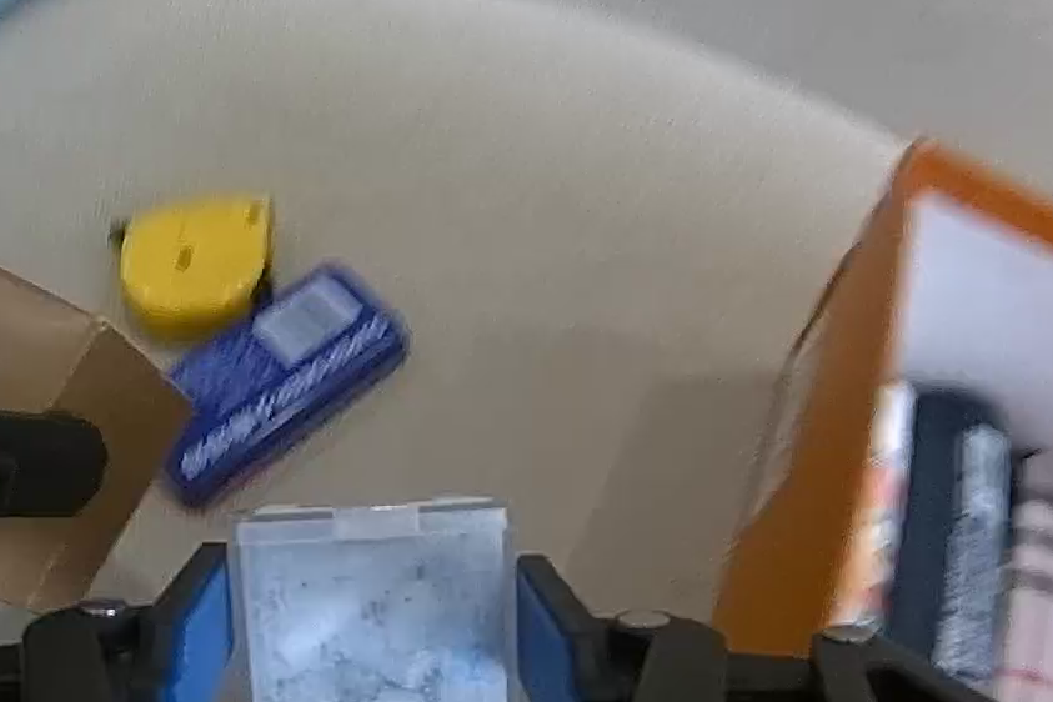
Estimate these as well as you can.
Starting at the middle of the photo, does the path to the yellow tape measure head towards or away from the left border? Return JSON. Answer: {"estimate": "towards"}
If I push the yellow tape measure from its right side, will it move toward the centre or away from the centre of the photo? Return JSON. Answer: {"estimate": "away from the centre"}
